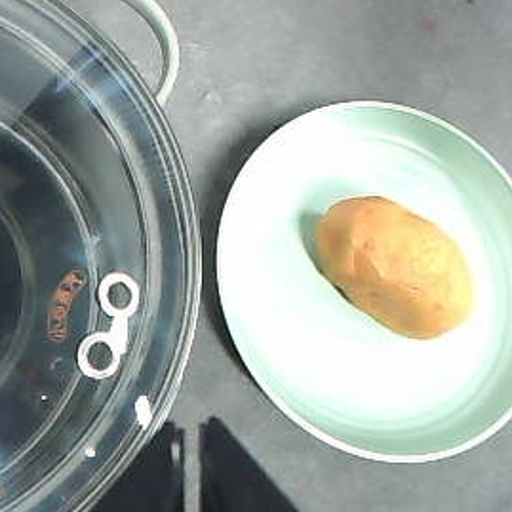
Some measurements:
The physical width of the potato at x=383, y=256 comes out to 2.3 inches.
